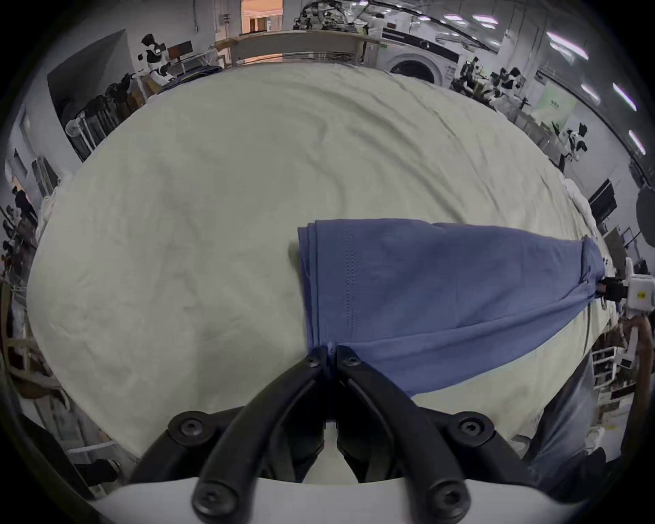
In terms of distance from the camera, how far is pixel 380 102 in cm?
27.9

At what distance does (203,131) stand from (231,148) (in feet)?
0.276

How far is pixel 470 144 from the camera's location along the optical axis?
257 millimetres

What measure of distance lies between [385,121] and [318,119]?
0.103 m

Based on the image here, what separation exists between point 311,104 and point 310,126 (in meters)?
0.083

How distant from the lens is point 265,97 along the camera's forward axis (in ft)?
0.817

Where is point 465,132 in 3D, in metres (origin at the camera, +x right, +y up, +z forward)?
(0.293, 0.276, 0.283)

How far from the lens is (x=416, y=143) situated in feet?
0.720

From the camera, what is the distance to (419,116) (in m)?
0.274

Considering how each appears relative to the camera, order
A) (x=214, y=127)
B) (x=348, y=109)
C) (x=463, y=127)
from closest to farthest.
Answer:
(x=214, y=127)
(x=348, y=109)
(x=463, y=127)

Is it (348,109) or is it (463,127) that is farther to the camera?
(463,127)

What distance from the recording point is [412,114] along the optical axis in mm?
271

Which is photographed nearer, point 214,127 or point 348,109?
point 214,127

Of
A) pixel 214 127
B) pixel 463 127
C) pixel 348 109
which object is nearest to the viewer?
pixel 214 127

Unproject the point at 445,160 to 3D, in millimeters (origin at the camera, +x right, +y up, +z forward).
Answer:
(162, 140, 213)

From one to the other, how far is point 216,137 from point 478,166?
38.6 centimetres

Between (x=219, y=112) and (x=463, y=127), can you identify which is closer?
(x=219, y=112)

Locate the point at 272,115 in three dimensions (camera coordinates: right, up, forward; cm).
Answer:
(-7.8, 20.6, 21.5)

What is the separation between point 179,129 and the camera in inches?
7.94

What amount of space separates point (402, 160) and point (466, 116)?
1.479ft

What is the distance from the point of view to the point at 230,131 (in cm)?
19.4

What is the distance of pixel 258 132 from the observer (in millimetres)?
195

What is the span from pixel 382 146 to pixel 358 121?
66 mm
